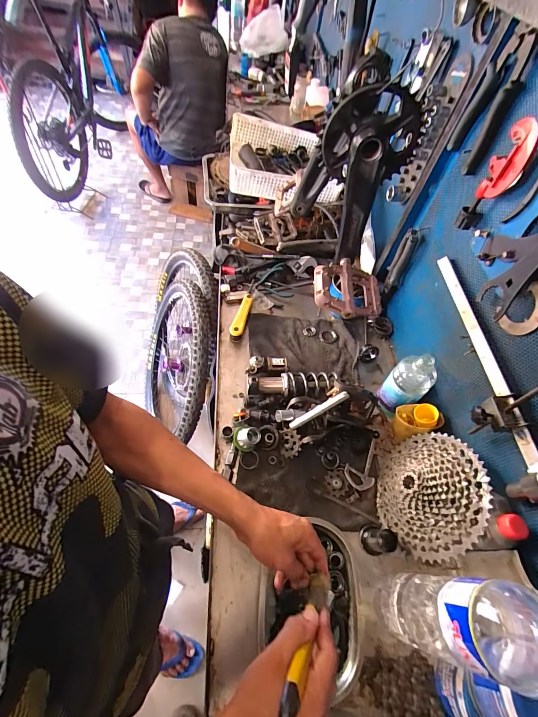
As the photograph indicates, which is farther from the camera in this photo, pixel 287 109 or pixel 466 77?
pixel 287 109

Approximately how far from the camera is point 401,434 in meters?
0.61

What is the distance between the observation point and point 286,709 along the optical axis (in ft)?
0.95

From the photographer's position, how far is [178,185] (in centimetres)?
215.6

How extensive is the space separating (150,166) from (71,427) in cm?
243.7

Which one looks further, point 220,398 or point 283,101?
point 283,101

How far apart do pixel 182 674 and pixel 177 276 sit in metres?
1.41

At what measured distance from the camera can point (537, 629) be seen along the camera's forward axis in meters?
0.28

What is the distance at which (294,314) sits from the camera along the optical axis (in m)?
0.82

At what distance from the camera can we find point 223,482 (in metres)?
0.42

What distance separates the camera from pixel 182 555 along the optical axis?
1251mm

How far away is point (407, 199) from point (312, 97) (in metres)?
0.89

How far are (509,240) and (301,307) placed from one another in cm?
46.9

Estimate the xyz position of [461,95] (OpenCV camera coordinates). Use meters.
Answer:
(0.332, -0.453, 0.552)

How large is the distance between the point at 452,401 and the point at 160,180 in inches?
92.90

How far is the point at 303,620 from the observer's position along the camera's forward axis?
35.6 centimetres

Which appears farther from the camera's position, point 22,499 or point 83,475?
point 83,475

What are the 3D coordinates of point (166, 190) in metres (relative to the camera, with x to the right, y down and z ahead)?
(-0.730, -1.196, 2.282)

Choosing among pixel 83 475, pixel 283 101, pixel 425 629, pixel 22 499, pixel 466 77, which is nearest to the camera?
pixel 22 499

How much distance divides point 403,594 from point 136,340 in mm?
1641

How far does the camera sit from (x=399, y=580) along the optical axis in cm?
50.2

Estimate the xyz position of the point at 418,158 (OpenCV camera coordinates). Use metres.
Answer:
(0.307, -0.413, 0.660)

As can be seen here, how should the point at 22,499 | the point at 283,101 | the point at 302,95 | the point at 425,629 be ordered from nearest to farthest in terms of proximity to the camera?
1. the point at 22,499
2. the point at 425,629
3. the point at 302,95
4. the point at 283,101
